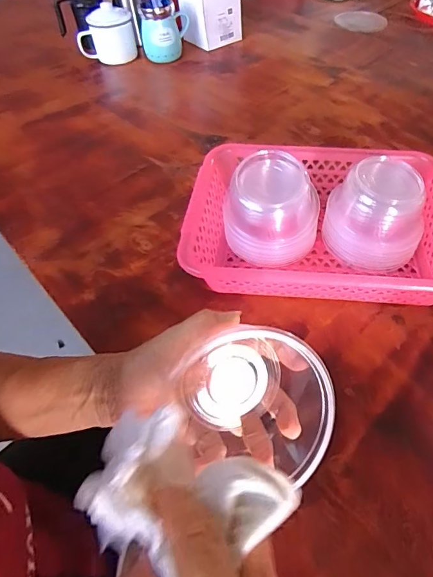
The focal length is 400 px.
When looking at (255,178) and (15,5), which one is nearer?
(255,178)

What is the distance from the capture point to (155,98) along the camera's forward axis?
2.490 ft

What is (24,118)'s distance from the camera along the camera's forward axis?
759 millimetres

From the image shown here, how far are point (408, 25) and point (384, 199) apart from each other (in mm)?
894

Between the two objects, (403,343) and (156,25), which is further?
(156,25)

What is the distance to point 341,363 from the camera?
1.398ft

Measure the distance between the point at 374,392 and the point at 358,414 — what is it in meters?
0.027

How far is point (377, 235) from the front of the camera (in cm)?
43.9

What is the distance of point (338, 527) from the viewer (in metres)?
0.357

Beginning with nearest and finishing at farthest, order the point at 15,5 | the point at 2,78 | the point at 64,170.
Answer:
the point at 64,170 < the point at 2,78 < the point at 15,5

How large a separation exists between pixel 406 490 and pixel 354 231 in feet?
0.801

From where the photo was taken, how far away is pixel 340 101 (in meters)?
0.693

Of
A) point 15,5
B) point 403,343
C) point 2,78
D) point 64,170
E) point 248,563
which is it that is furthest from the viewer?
point 15,5

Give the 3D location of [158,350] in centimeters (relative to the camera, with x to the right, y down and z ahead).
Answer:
(-3.9, 3.6, 31.6)

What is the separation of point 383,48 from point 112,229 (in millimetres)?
769

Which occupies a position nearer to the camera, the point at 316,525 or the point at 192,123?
the point at 316,525

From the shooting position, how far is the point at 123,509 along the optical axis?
0.216 meters

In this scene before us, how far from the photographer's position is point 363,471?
14.76 inches

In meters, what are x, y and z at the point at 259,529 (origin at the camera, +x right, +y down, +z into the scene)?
(0.021, 0.096, 0.204)

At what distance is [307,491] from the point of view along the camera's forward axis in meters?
0.372

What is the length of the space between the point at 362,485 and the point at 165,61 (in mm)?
857

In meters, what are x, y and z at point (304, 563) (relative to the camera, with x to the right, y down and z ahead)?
(0.068, 0.188, 0.350)

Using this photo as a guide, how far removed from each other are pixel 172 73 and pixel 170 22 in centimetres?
10.7
